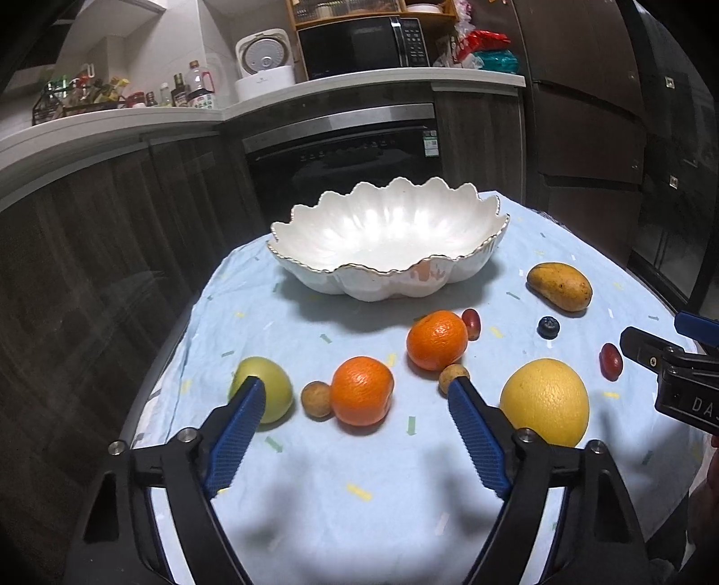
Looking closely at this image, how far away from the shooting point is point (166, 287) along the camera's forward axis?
396mm

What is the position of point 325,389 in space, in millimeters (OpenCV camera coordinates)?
(-21, 56, 179)

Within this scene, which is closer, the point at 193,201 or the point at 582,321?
the point at 582,321

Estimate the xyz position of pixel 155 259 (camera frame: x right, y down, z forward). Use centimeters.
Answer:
(-33.7, -7.7, 37.0)

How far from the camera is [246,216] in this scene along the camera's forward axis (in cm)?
79.4

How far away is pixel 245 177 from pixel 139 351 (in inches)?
24.94

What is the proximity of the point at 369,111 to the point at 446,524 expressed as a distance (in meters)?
0.870

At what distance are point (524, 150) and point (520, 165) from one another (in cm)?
6.0

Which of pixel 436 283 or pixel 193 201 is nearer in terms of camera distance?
pixel 436 283

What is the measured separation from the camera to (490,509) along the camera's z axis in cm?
10.8

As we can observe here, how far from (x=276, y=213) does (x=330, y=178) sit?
0.676 ft

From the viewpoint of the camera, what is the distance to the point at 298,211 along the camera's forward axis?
1.235 ft

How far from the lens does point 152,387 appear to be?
0.310 metres

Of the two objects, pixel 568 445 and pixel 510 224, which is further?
pixel 510 224

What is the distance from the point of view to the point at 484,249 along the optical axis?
219 millimetres

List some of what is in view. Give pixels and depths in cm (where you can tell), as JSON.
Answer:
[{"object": "mango", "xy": [560, 286], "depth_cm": 20.7}, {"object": "light blue cloth", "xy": [342, 504], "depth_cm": 12.9}, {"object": "oven", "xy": [342, 153], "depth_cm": 73.1}, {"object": "yellow grapefruit", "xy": [545, 401], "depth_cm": 11.2}, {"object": "green apple", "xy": [270, 383]}, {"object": "white scalloped bowl", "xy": [387, 234], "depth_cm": 40.6}]

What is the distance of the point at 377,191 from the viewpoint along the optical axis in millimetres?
425

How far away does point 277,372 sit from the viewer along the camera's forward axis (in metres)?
0.180
